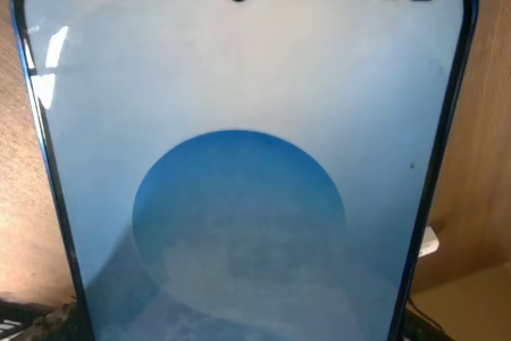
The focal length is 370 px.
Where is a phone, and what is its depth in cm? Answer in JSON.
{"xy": [242, 108], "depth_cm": 6.6}
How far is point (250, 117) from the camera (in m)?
0.067
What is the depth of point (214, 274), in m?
0.081
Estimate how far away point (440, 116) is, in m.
0.065
